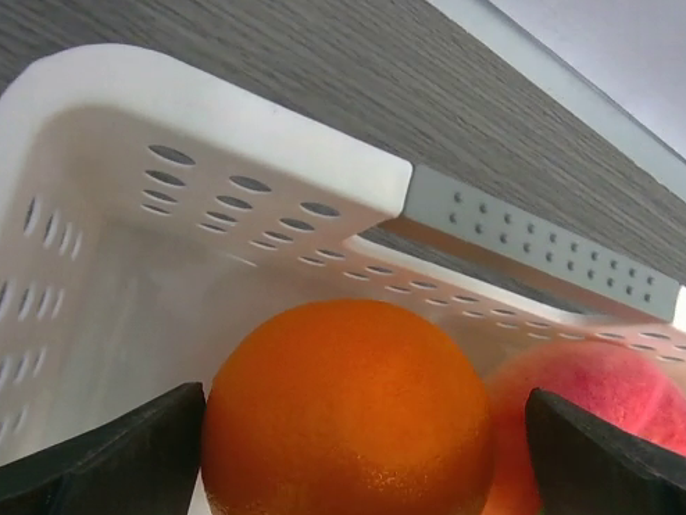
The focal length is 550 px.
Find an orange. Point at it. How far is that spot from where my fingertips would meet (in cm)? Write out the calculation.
Where the fingertips would meet: pixel (365, 397), depth ≈ 14.9 cm
Orange: pixel (347, 454), depth ≈ 11.1 cm
Forward = object depth - fingertip depth = 11.1 - 14.9 = -3.8 cm
Right of the fingertips ≈ -0.3 cm
Down from the fingertips ≈ 0.7 cm
Total distance = sqrt(forward^2 + right^2 + down^2) = sqrt((-3.8)^2 + (-0.3)^2 + 0.7^2) = 3.9 cm
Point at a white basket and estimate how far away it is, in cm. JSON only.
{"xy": [110, 263], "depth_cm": 15.6}
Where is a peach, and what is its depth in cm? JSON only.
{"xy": [610, 381], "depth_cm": 15.0}
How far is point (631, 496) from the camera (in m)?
0.090
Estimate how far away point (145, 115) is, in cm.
9.4
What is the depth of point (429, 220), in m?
0.107
